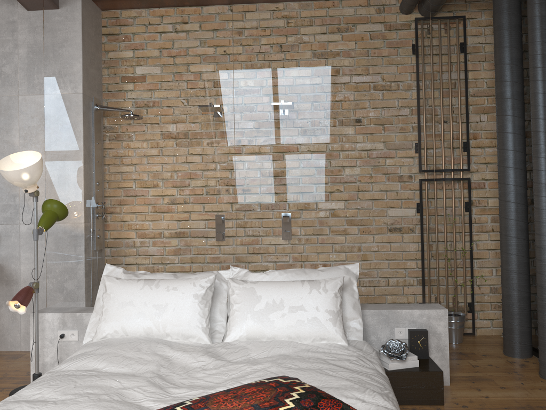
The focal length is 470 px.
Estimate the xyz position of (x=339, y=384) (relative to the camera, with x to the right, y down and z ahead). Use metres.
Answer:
(0.29, 0.77, 2.02)

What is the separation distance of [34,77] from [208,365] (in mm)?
3164

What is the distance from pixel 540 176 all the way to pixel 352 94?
1.38 m

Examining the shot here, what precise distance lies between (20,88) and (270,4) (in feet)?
7.76

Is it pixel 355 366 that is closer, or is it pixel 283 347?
pixel 355 366

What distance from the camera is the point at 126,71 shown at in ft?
11.4

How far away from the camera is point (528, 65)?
3.77 meters

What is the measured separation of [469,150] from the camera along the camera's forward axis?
4258 millimetres

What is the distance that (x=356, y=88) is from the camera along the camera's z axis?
3.36 metres

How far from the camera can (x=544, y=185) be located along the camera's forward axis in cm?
316

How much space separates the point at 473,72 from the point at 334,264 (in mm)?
2385

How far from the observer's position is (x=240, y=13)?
11.2 ft

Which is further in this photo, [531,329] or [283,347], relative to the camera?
[531,329]

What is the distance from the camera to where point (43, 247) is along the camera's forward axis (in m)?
4.12

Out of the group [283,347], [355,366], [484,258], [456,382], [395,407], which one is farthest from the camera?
[484,258]

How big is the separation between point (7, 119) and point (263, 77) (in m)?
2.40

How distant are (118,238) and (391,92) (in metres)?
2.22

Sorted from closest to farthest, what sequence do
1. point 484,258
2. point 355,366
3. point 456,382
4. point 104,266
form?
1. point 355,366
2. point 456,382
3. point 104,266
4. point 484,258

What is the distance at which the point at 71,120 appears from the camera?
11.4ft

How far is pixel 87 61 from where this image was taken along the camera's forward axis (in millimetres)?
3481

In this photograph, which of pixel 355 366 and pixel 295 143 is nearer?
pixel 355 366

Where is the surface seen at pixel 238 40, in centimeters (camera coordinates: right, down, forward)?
(-25, -119, 342)

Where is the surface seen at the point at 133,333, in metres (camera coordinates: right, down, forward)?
(-0.82, 0.75, 2.77)
